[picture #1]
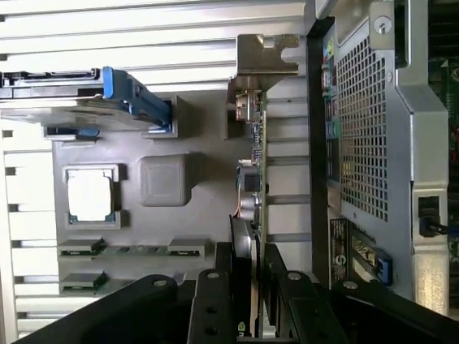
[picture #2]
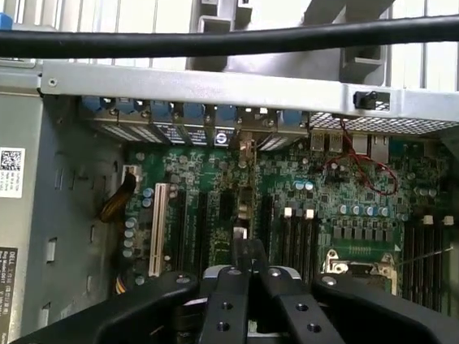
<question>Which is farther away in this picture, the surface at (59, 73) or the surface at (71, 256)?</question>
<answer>the surface at (71, 256)</answer>
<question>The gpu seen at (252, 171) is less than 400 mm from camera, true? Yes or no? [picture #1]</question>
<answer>yes</answer>
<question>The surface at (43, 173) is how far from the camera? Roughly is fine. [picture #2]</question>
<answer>170 mm</answer>
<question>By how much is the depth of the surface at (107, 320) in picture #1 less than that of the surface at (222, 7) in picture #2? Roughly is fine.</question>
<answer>252 mm</answer>
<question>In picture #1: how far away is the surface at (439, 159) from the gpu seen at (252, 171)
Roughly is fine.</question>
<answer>88 mm</answer>
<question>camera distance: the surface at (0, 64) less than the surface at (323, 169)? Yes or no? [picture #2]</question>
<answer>yes</answer>
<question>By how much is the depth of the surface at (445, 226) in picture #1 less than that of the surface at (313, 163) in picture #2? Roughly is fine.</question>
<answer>163 mm</answer>
